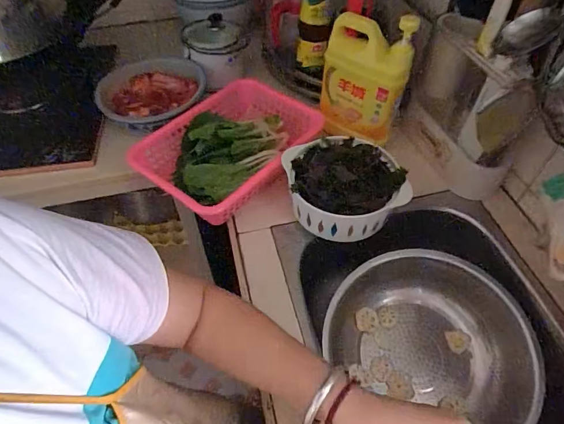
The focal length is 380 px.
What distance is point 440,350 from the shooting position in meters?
0.650

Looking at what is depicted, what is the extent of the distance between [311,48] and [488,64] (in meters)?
0.390

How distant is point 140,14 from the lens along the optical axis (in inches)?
41.11

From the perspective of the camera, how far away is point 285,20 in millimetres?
876

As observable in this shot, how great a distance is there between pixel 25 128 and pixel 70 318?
62.8cm

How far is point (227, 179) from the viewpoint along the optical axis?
0.655 meters

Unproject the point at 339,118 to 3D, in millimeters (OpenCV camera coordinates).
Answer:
(110, -178, 730)

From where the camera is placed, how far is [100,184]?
721 millimetres

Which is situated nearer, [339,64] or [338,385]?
[338,385]

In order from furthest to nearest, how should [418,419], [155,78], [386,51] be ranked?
[155,78] > [386,51] > [418,419]

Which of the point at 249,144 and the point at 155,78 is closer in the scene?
the point at 249,144

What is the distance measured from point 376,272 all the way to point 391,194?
5.67 inches

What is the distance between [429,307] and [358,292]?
0.123 meters

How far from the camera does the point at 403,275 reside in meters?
0.643

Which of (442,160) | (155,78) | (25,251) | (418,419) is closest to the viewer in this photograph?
(25,251)

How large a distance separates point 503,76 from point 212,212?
1.519ft

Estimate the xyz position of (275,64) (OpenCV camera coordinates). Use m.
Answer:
(-0.015, -0.335, 0.873)

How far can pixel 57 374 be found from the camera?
8.95 inches

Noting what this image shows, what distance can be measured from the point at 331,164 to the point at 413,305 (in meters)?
0.287

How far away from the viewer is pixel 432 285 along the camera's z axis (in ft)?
2.098

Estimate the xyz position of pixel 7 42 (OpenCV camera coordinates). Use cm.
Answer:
(-48.5, -30.0, 67.9)

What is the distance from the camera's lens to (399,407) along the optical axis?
0.988 feet

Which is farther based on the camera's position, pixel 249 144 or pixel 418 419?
pixel 249 144
